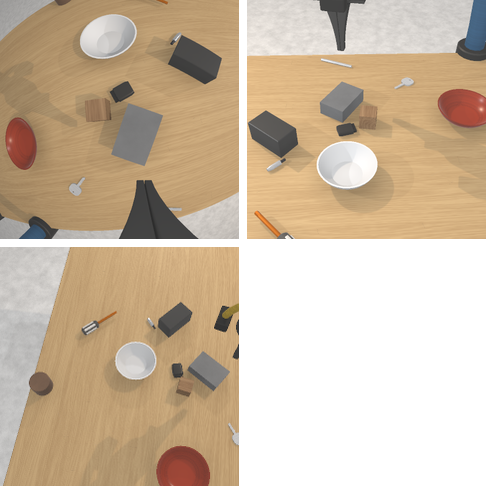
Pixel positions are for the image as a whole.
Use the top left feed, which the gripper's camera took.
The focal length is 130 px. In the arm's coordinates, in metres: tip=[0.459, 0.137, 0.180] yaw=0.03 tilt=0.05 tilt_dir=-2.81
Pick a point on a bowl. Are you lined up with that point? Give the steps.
Bowl: pixel (108, 36)
Where the gripper would land: (142, 158)
Gap right in the image ≈ -0.071 m
Gap up in the image ≈ 0.231 m
Image right, in the arm's axes = (cos(yaw), sin(yaw)) = (cos(0.03), sin(0.03)) = (1.000, 0.030)
Image up, in the arm's axes = (-sin(yaw), cos(yaw)) = (-0.030, 1.000)
Move = gap right × image right + gap up × image up = -0.071 × (1.000, 0.030) + 0.231 × (-0.030, 1.000) = (-0.078, 0.229) m
Target = tip + move = (0.459, 0.137) + (-0.078, 0.229) = (0.381, 0.366) m
Distance to move = √((-0.078)² + 0.229²) = 0.242 m
Lined up (within 0.02 m)? 0.242 ≥ 0.02, so no
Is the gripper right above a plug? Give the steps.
Plug: pixel (121, 91)
Where the gripper would land: (142, 158)
Gap right in the image ≈ -0.037 m
Gap up in the image ≈ 0.108 m
Image right, in the arm's axes = (cos(yaw), sin(yaw)) = (cos(0.03), sin(0.03)) = (1.000, 0.030)
Image up, in the arm's axes = (-sin(yaw), cos(yaw)) = (-0.030, 1.000)
Move = gap right × image right + gap up × image up = -0.037 × (1.000, 0.030) + 0.108 × (-0.030, 1.000) = (-0.040, 0.107) m
Target = tip + move = (0.459, 0.137) + (-0.040, 0.107) = (0.419, 0.244) m
Distance to move = √((-0.040)² + 0.107²) = 0.114 m
Lined up (within 0.02 m)? 0.114 ≥ 0.02, so no
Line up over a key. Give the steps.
Key: pixel (76, 187)
Where the gripper would land: (142, 158)
Gap right in the image ≈ -0.135 m
Gap up in the image ≈ -0.082 m
Image right, in the arm's axes = (cos(yaw), sin(yaw)) = (cos(0.03), sin(0.03)) = (1.000, 0.030)
Image up, in the arm's axes = (-sin(yaw), cos(yaw)) = (-0.030, 1.000)
Move = gap right × image right + gap up × image up = -0.135 × (1.000, 0.030) + (-0.082) × (-0.030, 1.000) = (-0.133, -0.086) m
Target = tip + move = (0.459, 0.137) + (-0.133, -0.086) = (0.326, 0.051) m
Distance to move = √((-0.133)² + (-0.086)²) = 0.158 m
Already lined up (within 0.02 m)? 0.158 ≥ 0.02, so no
